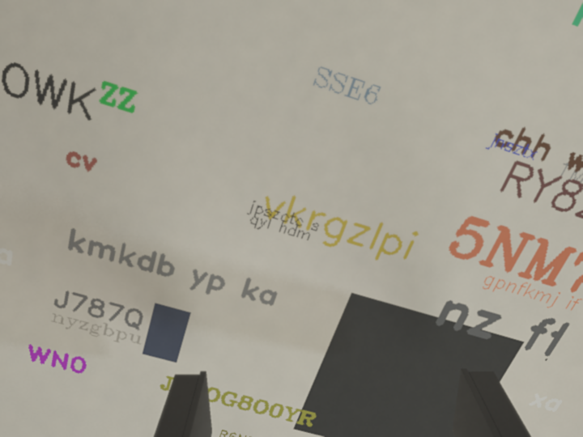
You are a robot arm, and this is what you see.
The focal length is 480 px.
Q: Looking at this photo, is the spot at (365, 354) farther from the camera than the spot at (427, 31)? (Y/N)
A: Y
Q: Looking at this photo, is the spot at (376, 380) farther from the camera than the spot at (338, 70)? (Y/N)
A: Y
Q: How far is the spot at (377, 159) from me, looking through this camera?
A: 123 mm
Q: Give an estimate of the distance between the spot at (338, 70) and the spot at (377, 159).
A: 24 mm
